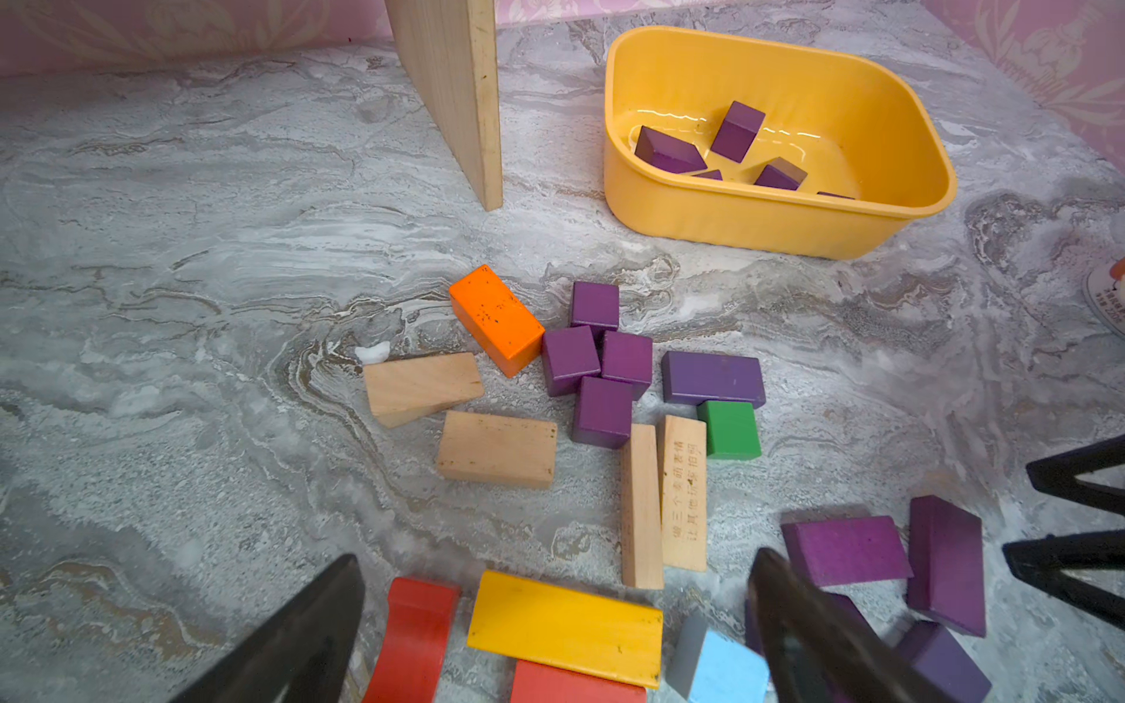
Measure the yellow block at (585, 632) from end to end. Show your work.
Actual span: about 8.9 cm
Endpoints: (474, 607), (660, 650)
Span in pixels = sqrt((660 - 474)^2 + (650 - 607)^2) = 191 px
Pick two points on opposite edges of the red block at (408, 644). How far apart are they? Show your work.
Actual span: about 2.9 cm
Endpoints: (384, 638), (445, 653)
Span in pixels = sqrt((445 - 384)^2 + (653 - 638)^2) = 63 px
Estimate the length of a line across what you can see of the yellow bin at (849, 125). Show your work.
Actual span: about 16.7 cm
Endpoints: (765, 249), (792, 46)
Span in pixels = sqrt((792 - 765)^2 + (249 - 46)^2) = 205 px
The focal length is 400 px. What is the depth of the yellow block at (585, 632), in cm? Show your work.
Distance = focal length * actual span / span in pixels = 400 * 8.9 / 191 = 18.6 cm
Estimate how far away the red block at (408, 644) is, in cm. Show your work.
Distance = focal length * actual span / span in pixels = 400 * 2.9 / 63 = 18.4 cm
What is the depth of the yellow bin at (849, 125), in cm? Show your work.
Distance = focal length * actual span / span in pixels = 400 * 16.7 / 205 = 32.6 cm
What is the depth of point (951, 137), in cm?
40.1
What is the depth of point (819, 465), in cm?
24.6
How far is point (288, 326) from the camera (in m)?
0.25
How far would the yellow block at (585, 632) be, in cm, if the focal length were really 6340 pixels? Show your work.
Distance = focal length * actual span / span in pixels = 6340 * 8.9 / 191 = 295.4 cm
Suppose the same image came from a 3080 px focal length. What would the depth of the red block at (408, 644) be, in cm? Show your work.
Distance = focal length * actual span / span in pixels = 3080 * 2.9 / 63 = 141.8 cm
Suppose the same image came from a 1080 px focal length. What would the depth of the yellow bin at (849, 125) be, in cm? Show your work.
Distance = focal length * actual span / span in pixels = 1080 * 16.7 / 205 = 88.0 cm
